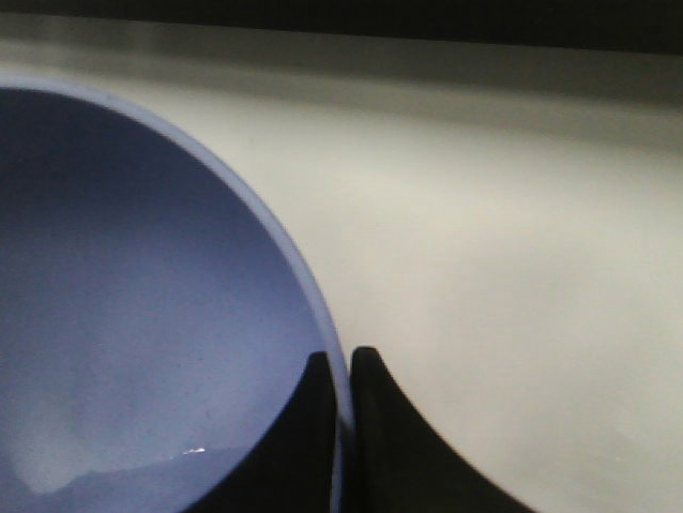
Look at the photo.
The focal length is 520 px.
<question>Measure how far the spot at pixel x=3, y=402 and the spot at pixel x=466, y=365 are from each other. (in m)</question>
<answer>0.285 metres or so.</answer>
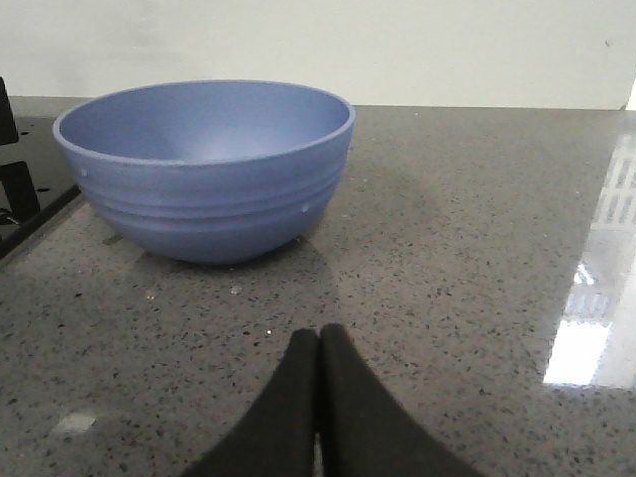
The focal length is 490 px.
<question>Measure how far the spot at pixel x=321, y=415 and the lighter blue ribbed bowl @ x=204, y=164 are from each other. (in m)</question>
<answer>0.127 metres or so.</answer>
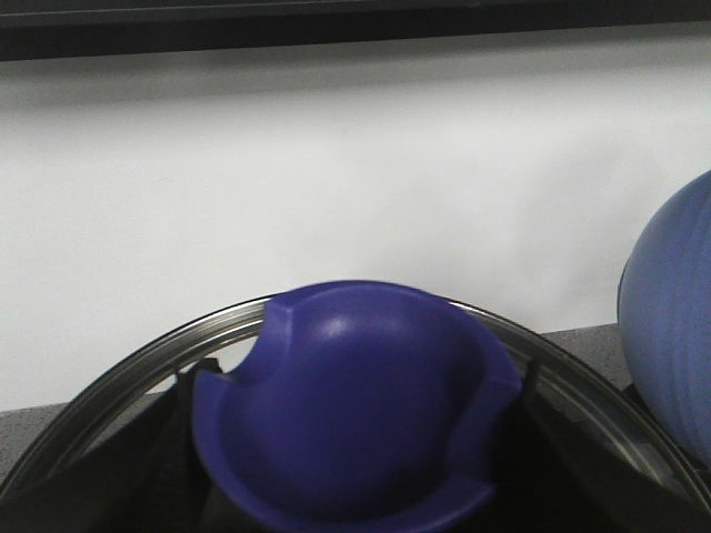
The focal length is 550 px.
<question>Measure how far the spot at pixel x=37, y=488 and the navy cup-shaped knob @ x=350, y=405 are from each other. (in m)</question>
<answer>0.056 metres or so.</answer>
